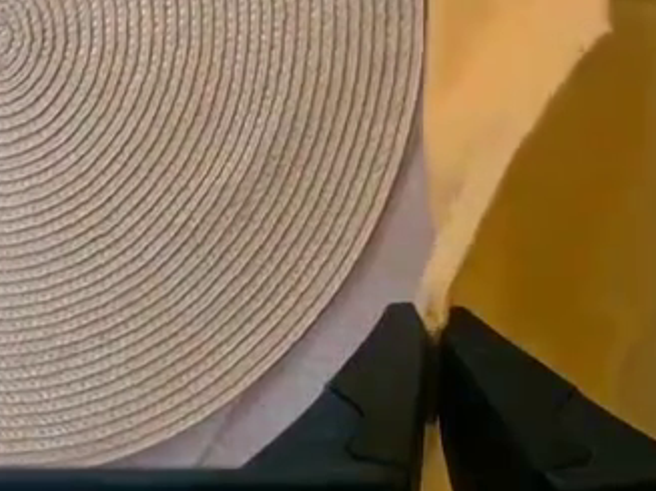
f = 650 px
camera-to-spot at (191, 5) distance	27 centimetres.
camera-to-spot at (225, 51) distance	27 centimetres.
camera-to-spot at (550, 201) distance	24 centimetres.
camera-to-spot at (376, 481) distance	4 centimetres.
camera-to-spot at (400, 161) distance	25 centimetres.
camera-to-spot at (315, 143) distance	26 centimetres.
the spot at (315, 143) ↔ the spot at (191, 5) distance	8 centimetres.
estimated depth of the spot at (285, 351)	26 centimetres.
